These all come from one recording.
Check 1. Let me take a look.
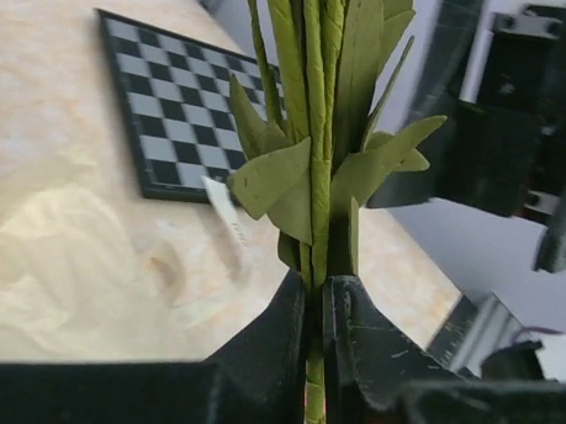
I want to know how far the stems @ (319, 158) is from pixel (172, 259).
Approximately 18.4 inches

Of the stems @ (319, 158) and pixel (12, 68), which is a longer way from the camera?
Pixel (12, 68)

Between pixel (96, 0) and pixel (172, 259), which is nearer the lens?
Pixel (172, 259)

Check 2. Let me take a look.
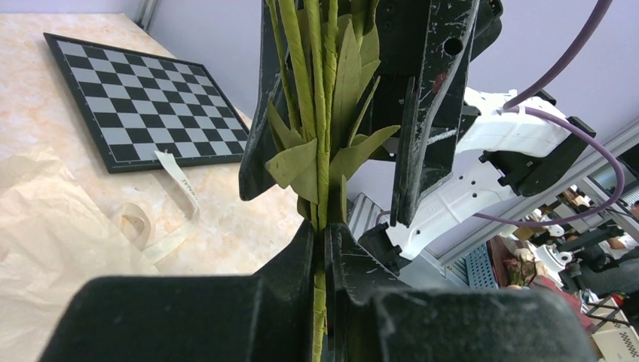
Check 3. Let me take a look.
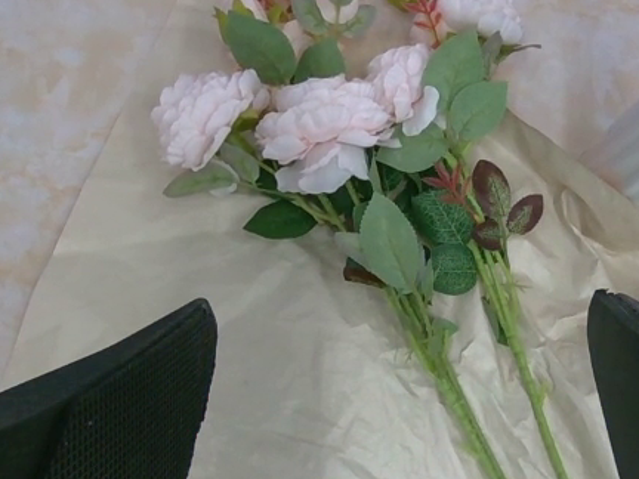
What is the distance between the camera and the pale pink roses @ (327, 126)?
Approximately 13.1 inches

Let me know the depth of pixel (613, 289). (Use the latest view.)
Approximately 15.4 inches

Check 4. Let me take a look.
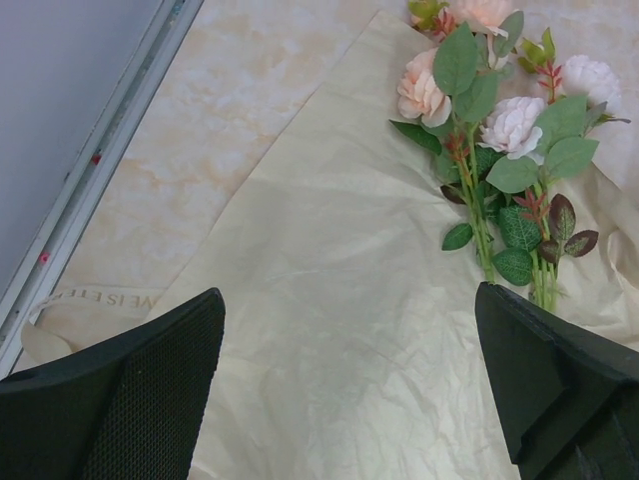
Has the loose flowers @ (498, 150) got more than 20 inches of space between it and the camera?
Nope

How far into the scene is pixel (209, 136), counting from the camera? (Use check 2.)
Approximately 25.4 inches

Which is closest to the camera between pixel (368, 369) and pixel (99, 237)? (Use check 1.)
Pixel (368, 369)

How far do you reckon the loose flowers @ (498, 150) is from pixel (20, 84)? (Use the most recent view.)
Approximately 14.1 inches

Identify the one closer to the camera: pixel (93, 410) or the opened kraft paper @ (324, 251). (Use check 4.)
Pixel (93, 410)

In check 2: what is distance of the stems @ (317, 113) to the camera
Approximately 4.3 inches

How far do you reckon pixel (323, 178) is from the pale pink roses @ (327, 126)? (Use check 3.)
Approximately 1.1 inches

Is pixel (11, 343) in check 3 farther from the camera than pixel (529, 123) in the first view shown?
Yep

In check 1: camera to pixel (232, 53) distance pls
Approximately 33.7 inches

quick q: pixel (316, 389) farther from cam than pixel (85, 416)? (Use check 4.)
Yep

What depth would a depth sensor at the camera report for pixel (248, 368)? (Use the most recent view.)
Approximately 13.2 inches

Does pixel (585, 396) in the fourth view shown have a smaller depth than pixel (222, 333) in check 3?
Yep

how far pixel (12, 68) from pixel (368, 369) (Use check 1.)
Approximately 25.1 inches

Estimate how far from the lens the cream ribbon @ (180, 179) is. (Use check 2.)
Approximately 20.8 inches

